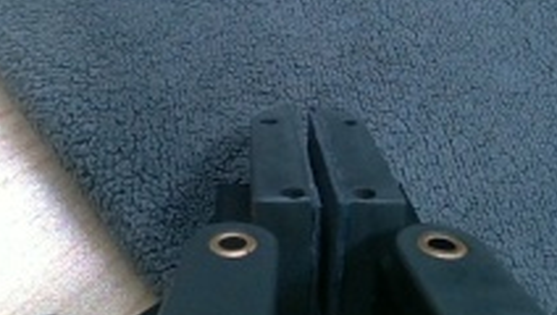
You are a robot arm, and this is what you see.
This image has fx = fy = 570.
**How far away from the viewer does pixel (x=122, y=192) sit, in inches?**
3.4

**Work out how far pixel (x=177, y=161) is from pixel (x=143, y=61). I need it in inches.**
0.8

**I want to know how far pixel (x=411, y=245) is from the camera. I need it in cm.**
7.2

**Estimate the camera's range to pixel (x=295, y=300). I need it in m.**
0.079

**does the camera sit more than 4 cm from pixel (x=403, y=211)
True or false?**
true

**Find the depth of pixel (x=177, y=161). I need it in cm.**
9.2

